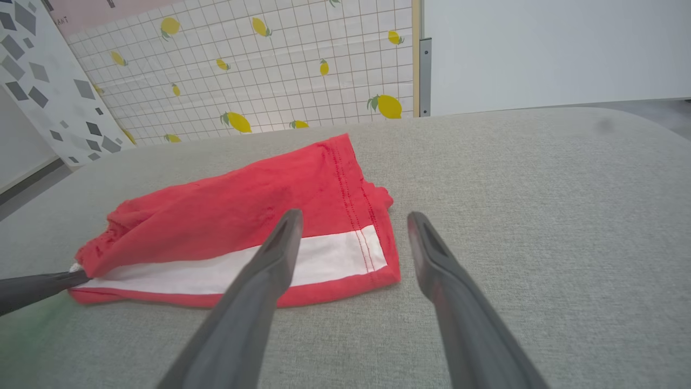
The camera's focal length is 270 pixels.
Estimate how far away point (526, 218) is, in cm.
22.9
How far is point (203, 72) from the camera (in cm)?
93.0
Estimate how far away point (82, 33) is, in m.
0.889
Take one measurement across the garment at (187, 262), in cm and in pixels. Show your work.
Physical size ≈ 30.7 cm
Edge pixels: (74, 297), (392, 201)
Size in pixels = √((392 − 74)² + (297 − 201)²) = 332 px
